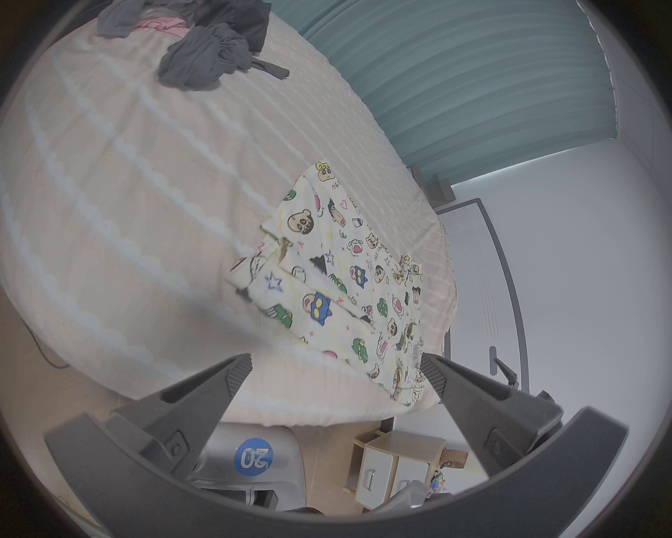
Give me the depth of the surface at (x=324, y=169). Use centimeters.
around 34.9 cm
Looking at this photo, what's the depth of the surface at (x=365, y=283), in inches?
around 15.2 in
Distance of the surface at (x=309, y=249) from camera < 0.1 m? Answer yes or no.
no
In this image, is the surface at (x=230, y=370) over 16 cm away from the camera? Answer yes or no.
no
